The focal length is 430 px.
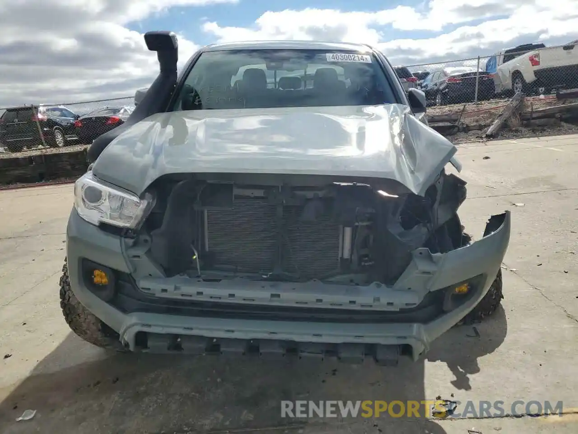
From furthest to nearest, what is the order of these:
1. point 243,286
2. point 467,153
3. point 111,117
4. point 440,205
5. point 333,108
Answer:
point 111,117
point 467,153
point 333,108
point 440,205
point 243,286

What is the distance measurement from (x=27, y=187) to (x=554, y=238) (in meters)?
8.32

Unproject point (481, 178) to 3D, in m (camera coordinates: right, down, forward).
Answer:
(2.85, -0.57, 6.40)

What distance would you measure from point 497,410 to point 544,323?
36.9 inches

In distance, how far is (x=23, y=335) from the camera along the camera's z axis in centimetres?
284

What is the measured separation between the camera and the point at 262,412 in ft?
7.00

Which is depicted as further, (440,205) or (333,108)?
(333,108)

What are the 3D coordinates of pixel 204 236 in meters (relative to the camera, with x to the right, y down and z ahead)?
(-0.41, 0.10, 2.12)

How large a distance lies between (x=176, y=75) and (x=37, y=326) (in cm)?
199

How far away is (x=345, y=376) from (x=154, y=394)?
40.4 inches

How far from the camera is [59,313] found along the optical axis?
10.2 feet

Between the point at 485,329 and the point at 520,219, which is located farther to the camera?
the point at 520,219

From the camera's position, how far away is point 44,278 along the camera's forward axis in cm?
371

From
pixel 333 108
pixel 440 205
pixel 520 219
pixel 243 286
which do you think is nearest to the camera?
pixel 243 286

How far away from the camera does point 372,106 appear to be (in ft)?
9.18

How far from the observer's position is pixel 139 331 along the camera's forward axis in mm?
1845

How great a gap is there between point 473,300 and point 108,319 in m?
1.62

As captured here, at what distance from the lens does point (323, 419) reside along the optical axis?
208cm

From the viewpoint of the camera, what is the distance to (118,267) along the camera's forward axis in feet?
6.13

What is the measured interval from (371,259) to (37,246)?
3924 mm

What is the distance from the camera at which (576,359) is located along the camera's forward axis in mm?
2396

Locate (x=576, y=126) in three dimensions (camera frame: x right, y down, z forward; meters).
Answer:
(6.45, -2.02, 9.72)

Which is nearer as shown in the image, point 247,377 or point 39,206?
point 247,377
